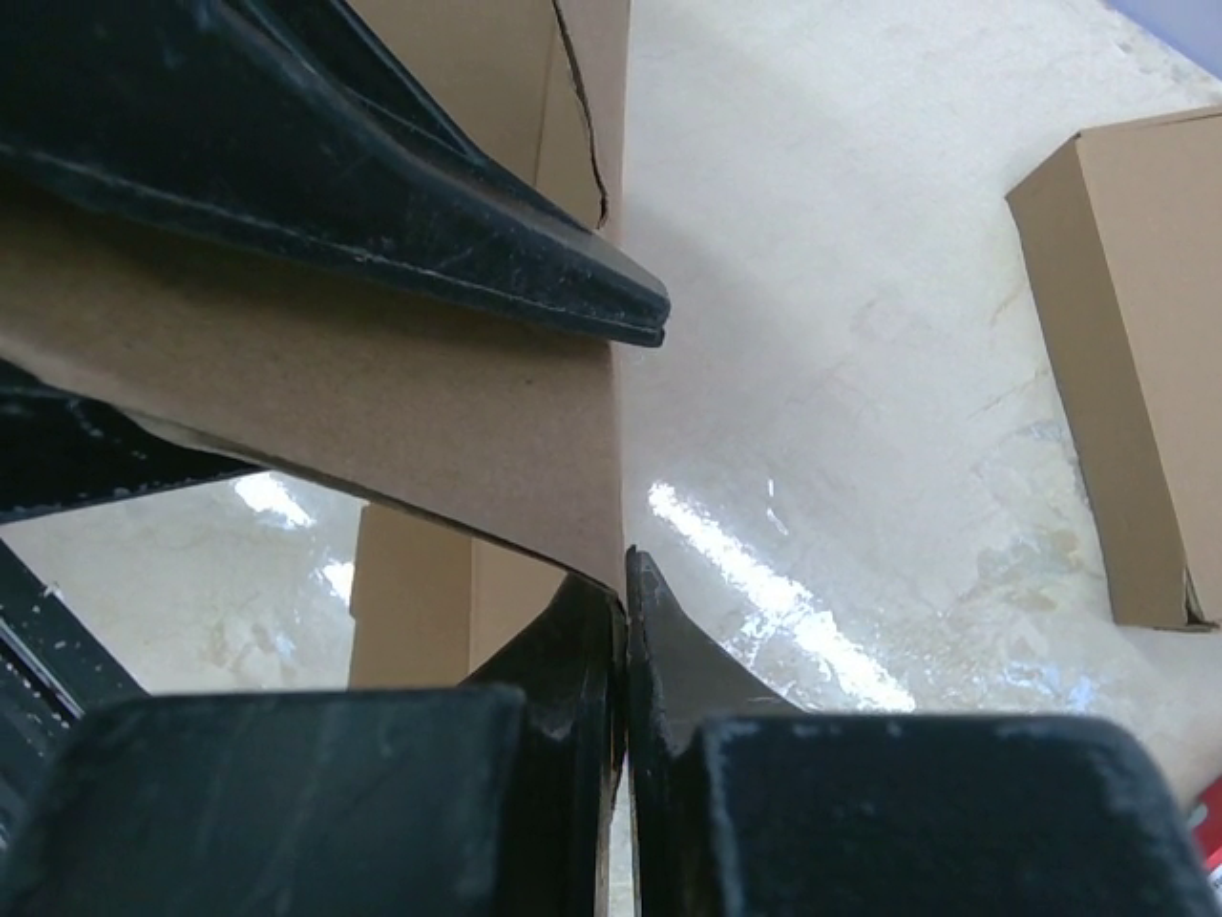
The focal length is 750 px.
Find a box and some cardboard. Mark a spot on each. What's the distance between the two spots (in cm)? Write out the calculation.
Box: pixel (298, 381), depth ~ 6.8 cm
Cardboard: pixel (1117, 218), depth ~ 38.1 cm
Difference in the image plane ~ 30.7 cm
Depth difference = 38.1 - 6.8 = 31.3 cm
Total distance = sqrt(difference in the image plane**2 + depth difference**2) = sqrt(30.7**2 + 31.3**2) = 43.8 cm
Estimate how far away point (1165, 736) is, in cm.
39.8
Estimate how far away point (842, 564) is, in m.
0.420
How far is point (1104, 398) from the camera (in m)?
0.393
